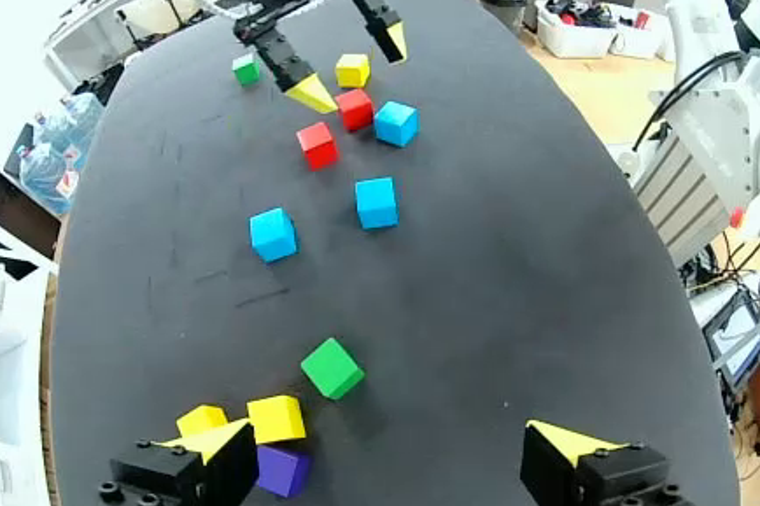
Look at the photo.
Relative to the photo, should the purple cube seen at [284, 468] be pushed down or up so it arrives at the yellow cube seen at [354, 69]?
Up

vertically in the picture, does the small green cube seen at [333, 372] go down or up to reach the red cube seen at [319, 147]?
Up

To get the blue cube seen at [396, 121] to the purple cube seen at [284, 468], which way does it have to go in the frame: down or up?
Down

